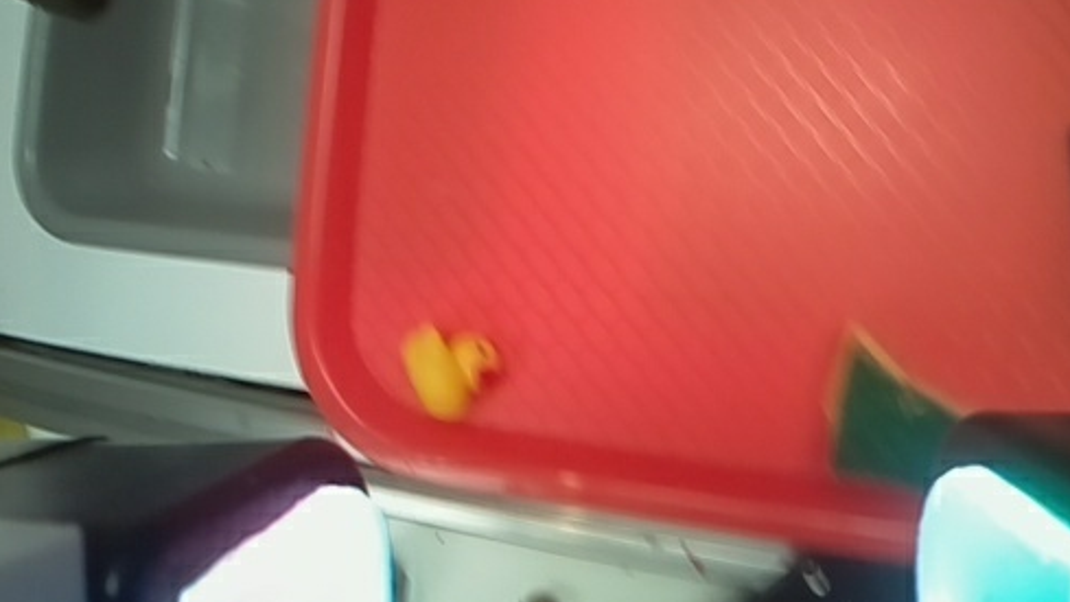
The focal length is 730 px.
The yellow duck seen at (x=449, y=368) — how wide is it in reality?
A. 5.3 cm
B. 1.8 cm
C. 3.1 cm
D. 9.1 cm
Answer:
C
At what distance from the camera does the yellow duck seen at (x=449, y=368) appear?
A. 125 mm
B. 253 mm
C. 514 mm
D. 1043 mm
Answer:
B
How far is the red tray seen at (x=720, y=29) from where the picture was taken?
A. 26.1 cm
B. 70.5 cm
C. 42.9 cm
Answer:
A
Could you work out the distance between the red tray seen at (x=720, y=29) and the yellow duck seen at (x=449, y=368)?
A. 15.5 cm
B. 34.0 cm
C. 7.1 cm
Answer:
A
